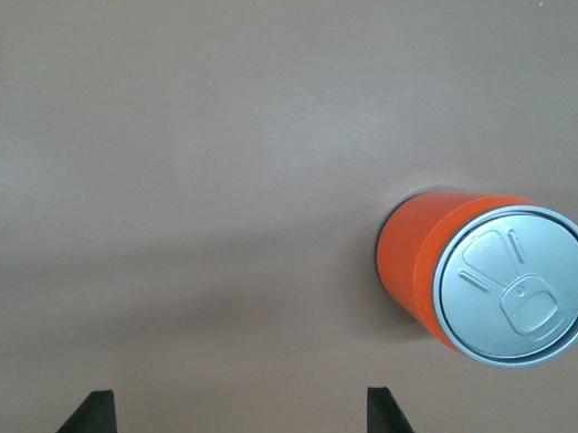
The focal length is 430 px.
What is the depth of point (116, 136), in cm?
60.5
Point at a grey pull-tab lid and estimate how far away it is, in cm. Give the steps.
Location: (516, 289)
Opposite edges: (517, 206), (517, 365)
Size in the image = 365 - 206 = 159 px
Actual size ≈ 16.3 cm
Distance from the camera = focal length · actual size / size in the image = 430 · 16.3 / 159 = 44.1 cm
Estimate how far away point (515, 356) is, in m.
0.43
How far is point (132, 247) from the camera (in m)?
0.63
